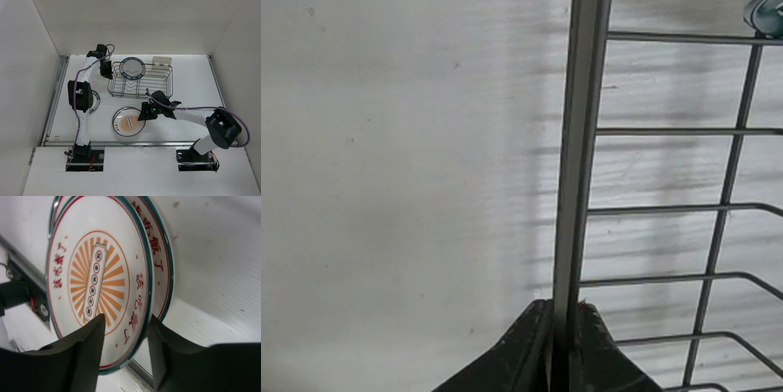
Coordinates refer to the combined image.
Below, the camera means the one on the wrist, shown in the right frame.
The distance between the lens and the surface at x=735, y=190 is 23.4 cm.
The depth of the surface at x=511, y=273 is 23.3 cm.
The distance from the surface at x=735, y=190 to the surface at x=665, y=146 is 4.0 cm.
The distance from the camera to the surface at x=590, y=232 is 23.1 cm.
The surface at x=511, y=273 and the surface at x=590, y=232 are 3.6 cm apart.
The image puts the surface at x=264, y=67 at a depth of 18.6 cm.
